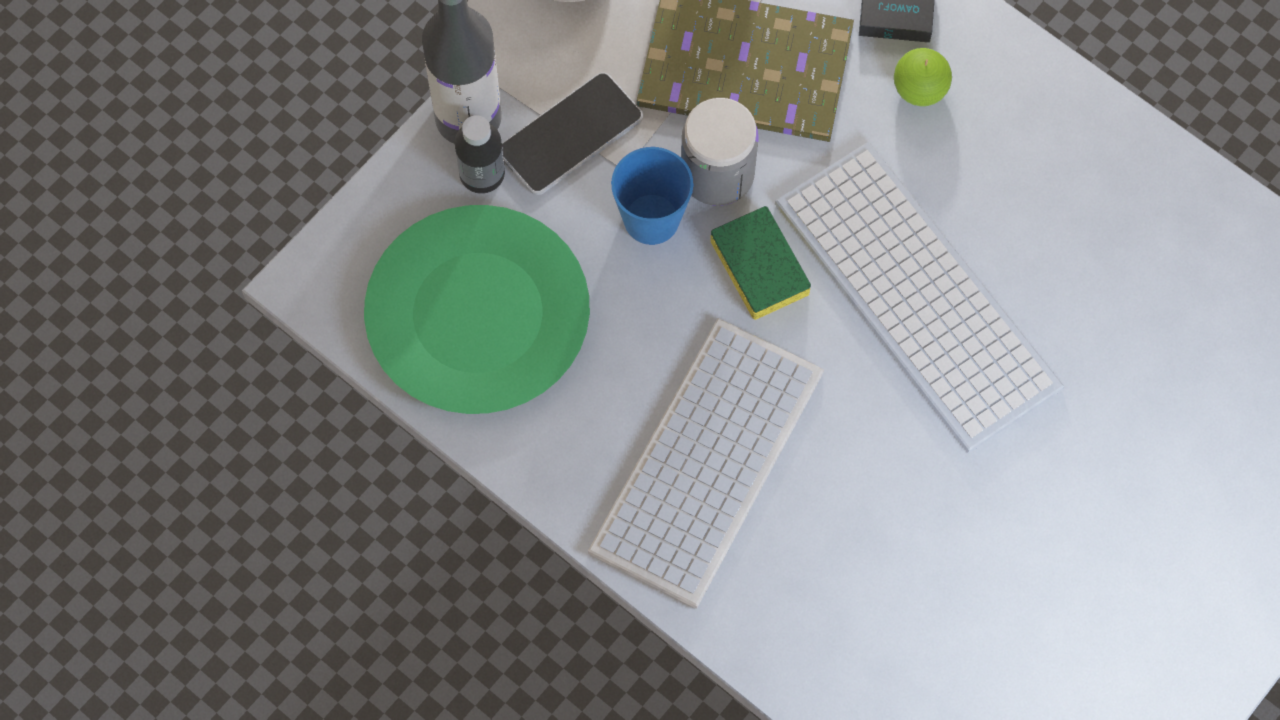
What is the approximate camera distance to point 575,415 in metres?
2.723

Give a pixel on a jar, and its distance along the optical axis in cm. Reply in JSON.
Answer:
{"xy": [720, 150], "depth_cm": 271.2}

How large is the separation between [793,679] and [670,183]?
567 mm

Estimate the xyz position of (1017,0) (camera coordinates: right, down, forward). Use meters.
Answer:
(0.553, -0.526, 3.674)

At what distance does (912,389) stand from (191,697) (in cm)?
112.8

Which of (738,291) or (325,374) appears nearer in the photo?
(738,291)

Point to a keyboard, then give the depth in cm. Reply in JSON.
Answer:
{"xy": [706, 463], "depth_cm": 268.6}

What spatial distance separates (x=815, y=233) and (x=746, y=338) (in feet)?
0.481

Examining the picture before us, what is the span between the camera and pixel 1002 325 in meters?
2.744

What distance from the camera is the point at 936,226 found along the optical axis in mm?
2791

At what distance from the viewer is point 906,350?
8.968ft

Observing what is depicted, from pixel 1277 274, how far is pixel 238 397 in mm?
1431

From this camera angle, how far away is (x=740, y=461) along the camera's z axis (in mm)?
2687

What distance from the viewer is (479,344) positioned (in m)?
2.748

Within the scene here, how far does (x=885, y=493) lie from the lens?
269.3 cm

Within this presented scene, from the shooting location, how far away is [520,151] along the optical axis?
9.272 feet

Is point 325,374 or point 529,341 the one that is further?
point 325,374

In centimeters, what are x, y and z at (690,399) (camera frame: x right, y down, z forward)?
(5.5, 4.3, 271.2)

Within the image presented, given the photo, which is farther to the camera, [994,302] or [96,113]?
[96,113]
